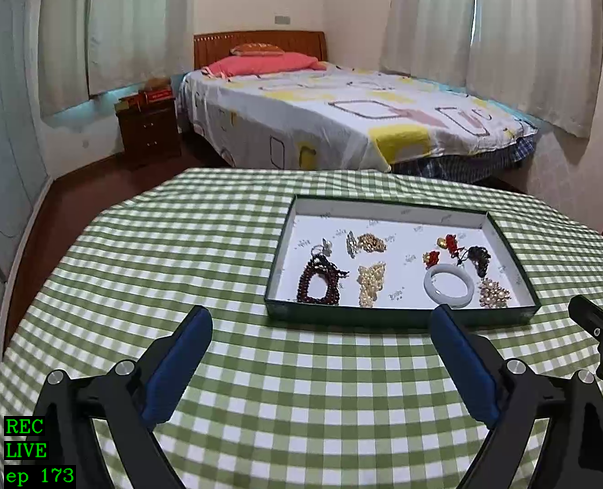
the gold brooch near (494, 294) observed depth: 29.3cm
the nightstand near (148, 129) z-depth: 173.3cm
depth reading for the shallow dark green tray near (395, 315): 26.8cm
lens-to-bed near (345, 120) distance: 66.5cm
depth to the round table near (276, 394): 23.3cm
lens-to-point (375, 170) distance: 59.5cm
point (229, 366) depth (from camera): 25.5cm
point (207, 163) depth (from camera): 183.8cm
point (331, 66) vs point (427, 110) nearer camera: point (427, 110)
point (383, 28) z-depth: 178.9cm
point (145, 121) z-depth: 168.8cm
